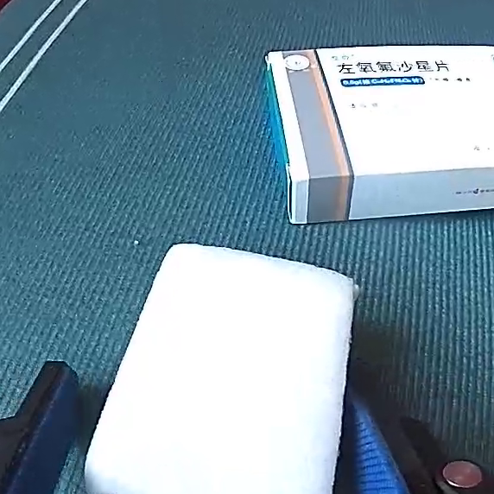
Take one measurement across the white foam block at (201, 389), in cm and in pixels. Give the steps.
Actual size ≈ 4.4 cm
Edge pixels: (118, 373), (341, 418)
Apparent size = sqrt((341 - 118)^2 + (418 - 373)^2) = 227 px
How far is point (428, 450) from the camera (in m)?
0.08
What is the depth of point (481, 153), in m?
0.14
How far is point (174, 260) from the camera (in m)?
0.12
